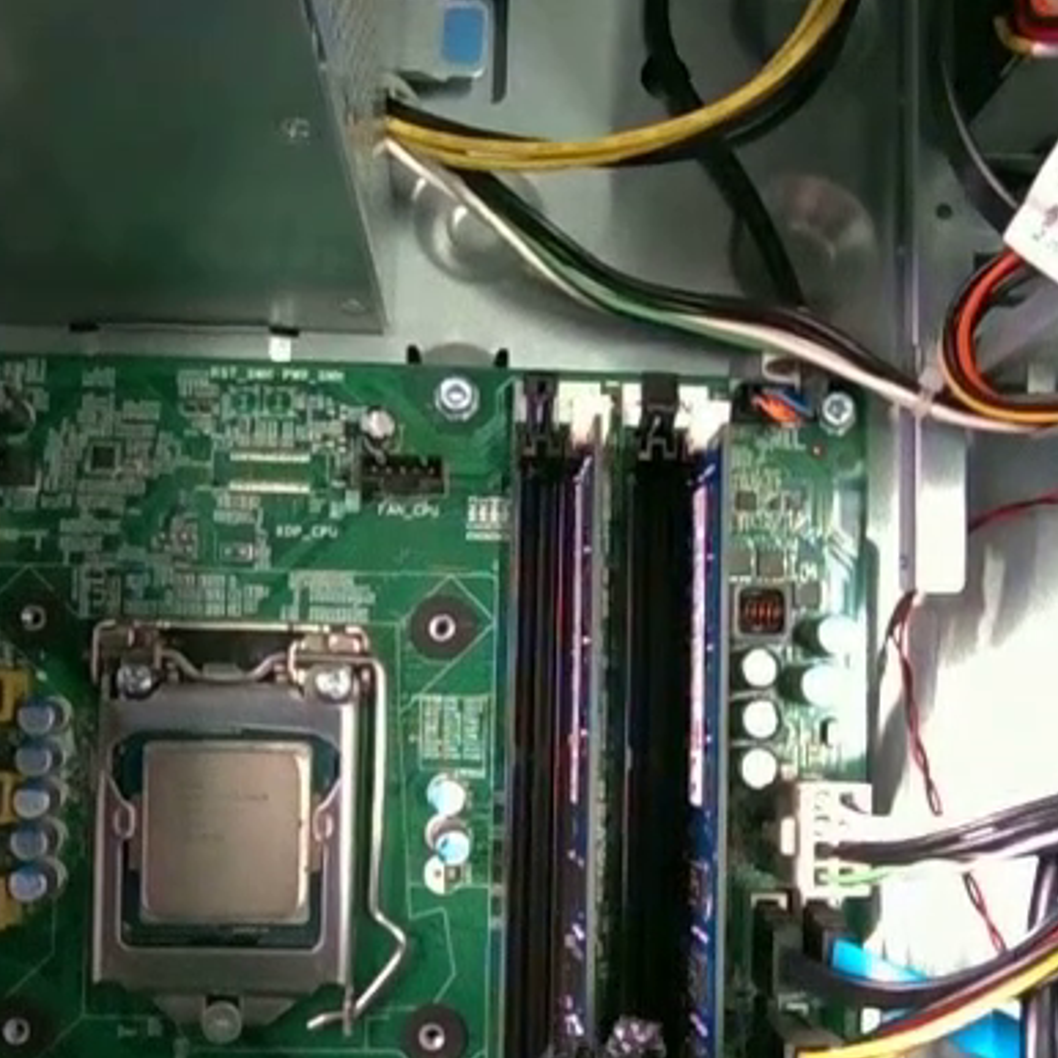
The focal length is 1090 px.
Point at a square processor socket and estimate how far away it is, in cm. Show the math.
Pixel: (223, 801)
Edge pixels: (226, 741), (226, 925)
Span in pixels = 925 − 741 = 184 px
Physical span ≈ 3.3 cm
Depth = focal length × physical span / span in pixels = 1090 × 3.3 / 184 = 19.5 cm
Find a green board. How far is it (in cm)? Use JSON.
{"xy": [168, 489], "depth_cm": 20.1}
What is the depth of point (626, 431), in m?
0.201
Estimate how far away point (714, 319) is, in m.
0.202
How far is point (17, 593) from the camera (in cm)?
19.9
